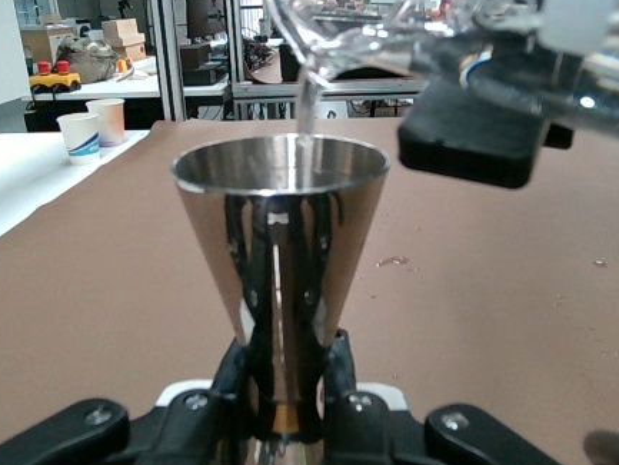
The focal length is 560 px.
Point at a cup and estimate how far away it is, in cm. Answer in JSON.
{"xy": [110, 108], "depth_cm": 109.4}
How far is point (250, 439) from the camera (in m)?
0.14
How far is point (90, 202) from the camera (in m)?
0.77
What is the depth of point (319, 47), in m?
0.15
